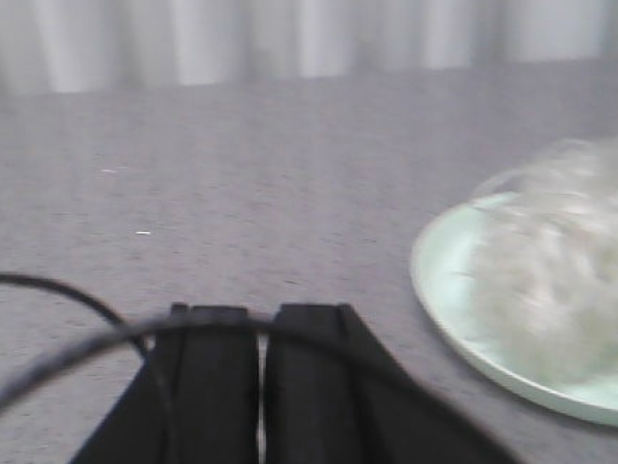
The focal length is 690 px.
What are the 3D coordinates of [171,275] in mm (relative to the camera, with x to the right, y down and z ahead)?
(-86, 27, 432)

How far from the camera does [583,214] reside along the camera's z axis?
0.343 metres

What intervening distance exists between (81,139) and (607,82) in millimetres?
487

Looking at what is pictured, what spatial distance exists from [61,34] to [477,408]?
54.7 cm

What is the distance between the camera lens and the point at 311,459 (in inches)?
3.28

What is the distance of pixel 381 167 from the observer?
21.30 inches

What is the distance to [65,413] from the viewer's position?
339 millimetres

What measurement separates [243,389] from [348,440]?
0.015 meters

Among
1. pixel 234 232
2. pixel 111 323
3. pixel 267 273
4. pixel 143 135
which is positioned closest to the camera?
pixel 111 323

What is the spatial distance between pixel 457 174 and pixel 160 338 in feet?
1.474

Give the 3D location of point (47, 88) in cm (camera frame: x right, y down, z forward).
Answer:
(-27.7, -15.2, 71.4)

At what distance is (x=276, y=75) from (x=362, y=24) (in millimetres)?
104

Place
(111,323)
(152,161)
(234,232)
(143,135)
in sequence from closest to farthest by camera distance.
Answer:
(111,323) → (234,232) → (152,161) → (143,135)

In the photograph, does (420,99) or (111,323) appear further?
(420,99)

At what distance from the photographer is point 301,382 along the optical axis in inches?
3.82

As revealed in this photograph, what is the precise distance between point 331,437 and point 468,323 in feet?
0.988

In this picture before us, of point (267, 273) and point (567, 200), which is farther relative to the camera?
point (267, 273)

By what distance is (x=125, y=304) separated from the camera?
40.8 centimetres

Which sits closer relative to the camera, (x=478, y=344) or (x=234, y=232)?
(x=478, y=344)

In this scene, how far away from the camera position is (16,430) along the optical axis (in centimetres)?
33.1

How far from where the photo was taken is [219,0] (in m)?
0.677

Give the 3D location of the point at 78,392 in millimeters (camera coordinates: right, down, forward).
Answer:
(-117, 81, 350)

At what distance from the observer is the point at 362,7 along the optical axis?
704mm
